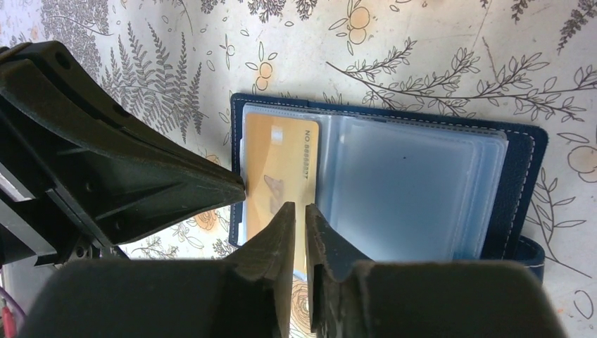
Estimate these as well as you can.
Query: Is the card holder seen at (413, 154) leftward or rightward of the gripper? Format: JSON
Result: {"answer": "right"}
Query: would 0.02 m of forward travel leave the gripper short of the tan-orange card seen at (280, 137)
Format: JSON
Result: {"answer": true}
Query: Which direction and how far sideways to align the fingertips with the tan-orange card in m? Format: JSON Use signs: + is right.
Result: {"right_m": -0.010}
